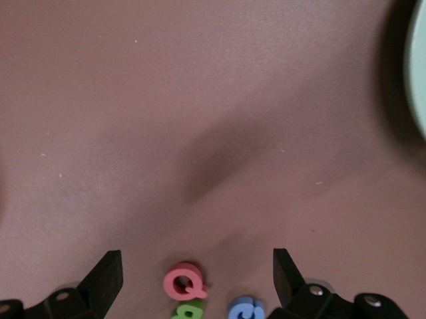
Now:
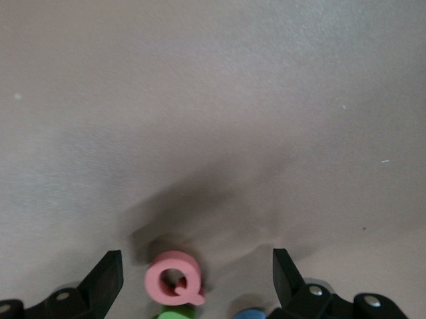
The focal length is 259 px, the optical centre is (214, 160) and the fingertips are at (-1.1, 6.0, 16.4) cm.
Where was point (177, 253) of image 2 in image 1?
[183, 264]
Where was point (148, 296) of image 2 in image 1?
[167, 295]
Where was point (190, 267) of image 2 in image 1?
[193, 273]
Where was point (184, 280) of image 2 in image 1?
[191, 282]
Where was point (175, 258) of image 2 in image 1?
[183, 268]
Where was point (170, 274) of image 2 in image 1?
[181, 279]
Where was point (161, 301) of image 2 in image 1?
[176, 298]
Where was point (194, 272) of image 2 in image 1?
[197, 276]
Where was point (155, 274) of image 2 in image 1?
[170, 280]
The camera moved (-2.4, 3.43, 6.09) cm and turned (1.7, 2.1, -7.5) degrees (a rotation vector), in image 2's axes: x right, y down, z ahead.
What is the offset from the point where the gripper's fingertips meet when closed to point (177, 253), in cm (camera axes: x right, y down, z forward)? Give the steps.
In image 1: (183, 264)
Lens distortion: small
Corrected for the turn = (183, 264) rotated by (-1.7, -2.1, 7.5) degrees = (159, 268)
Shift in x = 159 - 177 = -18 px
Pixels from centre = 159 - 214 = -55 px
Depth = (focal length × move right - pixels from centre × move ahead) / shift = (259 × (-2.4) - (-55) × 6.09) / (-18) = (-621.6 - (-334.95)) / (-18) = -286.65 / (-18) = 15.9 cm
Right of the camera = (x - centre x) × depth / focal length = (177 - 214) × 15.9 / 259 = -2.3 cm
Down from the camera = (y - centre y) × depth / focal length = (253 - 160) × 15.9 / 259 = 5.7 cm
Offset = (right, down, depth) - fingertips = (-2.3, 5.7, 15.9) - (-1.1, 6.0, 16.4) = (-1.2, -0.3, -0.5) cm
Between the fingers? yes
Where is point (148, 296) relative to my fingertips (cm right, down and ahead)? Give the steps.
In image 1: (167, 295)
Lens distortion: small
Corrected for the turn = (167, 295) rotated by (-1.7, -2.1, 7.5) degrees = (138, 298)
Shift in x = 138 - 148 = -10 px
Pixels from centre = 138 - 214 = -76 px
Depth = (focal length × move right - pixels from centre × move ahead) / shift = (259 × (-2.4) - (-76) × 6.09) / (-10) = (-621.6 - (-462.84)) / (-10) = -158.76 / (-10) = 15.9 cm
Right of the camera = (x - centre x) × depth / focal length = (148 - 214) × 15.9 / 259 = -4.1 cm
Down from the camera = (y - centre y) × depth / focal length = (296 - 160) × 15.9 / 259 = 8.3 cm
Offset = (right, down, depth) - fingertips = (-4.1, 8.3, 15.9) - (-1.1, 6.0, 16.4) = (-3.0, 2.3, -0.5) cm
Between the fingers? no
